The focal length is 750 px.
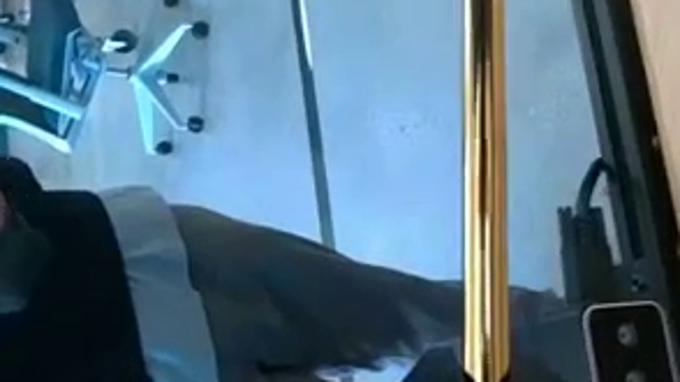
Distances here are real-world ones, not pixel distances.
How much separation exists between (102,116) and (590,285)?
353.8 cm

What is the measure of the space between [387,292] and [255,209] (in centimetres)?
173.6

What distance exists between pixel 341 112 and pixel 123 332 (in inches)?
59.28

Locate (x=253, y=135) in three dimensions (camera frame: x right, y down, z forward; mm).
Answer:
(-294, -188, 2686)

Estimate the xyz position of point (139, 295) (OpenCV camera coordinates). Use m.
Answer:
(-0.196, 0.104, 0.760)

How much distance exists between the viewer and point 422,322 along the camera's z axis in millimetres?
972

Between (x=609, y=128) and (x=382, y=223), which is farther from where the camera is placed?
(x=382, y=223)

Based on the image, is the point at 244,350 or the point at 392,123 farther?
the point at 392,123

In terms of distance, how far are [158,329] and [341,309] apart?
23.4cm

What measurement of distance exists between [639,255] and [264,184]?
91.88 inches

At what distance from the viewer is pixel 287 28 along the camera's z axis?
246.6cm

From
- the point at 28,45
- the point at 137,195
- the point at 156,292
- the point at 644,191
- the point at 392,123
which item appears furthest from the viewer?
the point at 28,45

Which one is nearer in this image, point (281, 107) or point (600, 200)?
point (600, 200)

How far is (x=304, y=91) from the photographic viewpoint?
236.0 cm

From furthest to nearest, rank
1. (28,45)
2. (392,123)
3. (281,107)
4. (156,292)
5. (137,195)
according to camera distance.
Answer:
(28,45)
(281,107)
(392,123)
(137,195)
(156,292)

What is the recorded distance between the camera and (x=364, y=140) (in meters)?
2.065

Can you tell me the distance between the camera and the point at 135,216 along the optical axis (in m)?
0.823

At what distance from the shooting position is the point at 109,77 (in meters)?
3.484

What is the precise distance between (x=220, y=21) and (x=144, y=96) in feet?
1.765

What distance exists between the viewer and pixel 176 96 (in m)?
3.319

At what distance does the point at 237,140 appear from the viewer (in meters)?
2.805

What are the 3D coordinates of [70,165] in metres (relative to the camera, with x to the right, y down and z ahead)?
(-1.287, -0.113, 3.782)

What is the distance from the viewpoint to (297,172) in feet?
7.876
